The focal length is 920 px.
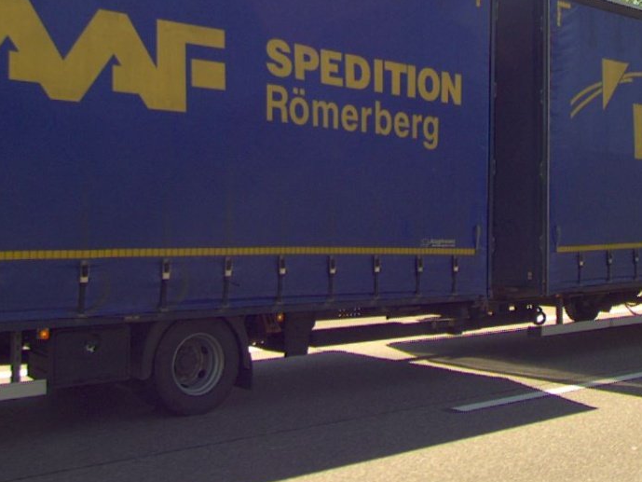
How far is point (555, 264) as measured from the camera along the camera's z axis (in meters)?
9.88

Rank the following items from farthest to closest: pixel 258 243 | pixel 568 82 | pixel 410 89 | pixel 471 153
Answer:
pixel 568 82, pixel 471 153, pixel 410 89, pixel 258 243

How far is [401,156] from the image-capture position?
828 centimetres

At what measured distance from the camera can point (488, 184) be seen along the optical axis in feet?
29.7

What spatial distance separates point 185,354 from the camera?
7189 mm

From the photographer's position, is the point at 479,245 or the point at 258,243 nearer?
the point at 258,243

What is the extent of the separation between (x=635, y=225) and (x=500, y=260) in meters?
2.50

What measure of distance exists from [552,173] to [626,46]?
2023mm

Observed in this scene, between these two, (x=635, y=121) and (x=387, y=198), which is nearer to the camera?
(x=387, y=198)

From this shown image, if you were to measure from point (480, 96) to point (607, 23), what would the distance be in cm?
247

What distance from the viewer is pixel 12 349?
6.71m

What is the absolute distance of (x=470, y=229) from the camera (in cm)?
891

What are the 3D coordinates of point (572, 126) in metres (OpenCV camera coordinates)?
(2.73, -1.19, 9.96)

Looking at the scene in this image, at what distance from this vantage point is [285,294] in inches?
295

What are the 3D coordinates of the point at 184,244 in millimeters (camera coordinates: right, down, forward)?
(-1001, 20, 6761)

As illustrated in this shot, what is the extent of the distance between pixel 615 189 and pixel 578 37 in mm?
1743

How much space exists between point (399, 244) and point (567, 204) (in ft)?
8.36

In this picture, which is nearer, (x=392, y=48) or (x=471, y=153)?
(x=392, y=48)

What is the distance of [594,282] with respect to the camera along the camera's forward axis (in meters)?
10.3

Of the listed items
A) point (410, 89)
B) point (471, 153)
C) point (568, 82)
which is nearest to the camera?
point (410, 89)

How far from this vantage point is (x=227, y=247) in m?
7.02

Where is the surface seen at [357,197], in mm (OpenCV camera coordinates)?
(313, -365, 7917)

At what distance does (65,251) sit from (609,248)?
6610mm
